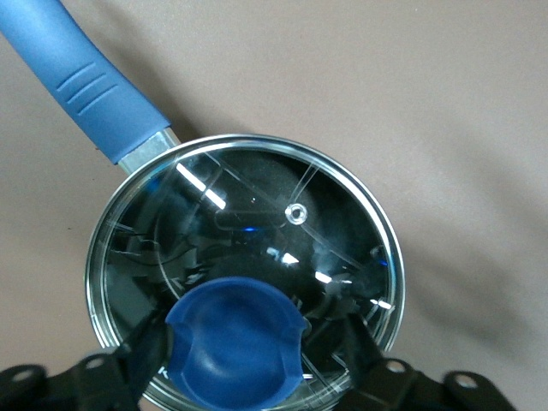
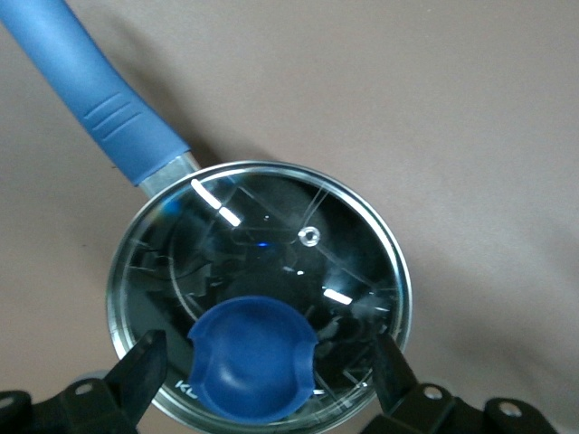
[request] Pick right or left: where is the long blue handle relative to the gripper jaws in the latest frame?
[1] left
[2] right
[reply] 1
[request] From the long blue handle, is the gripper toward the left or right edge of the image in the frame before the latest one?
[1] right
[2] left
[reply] 1
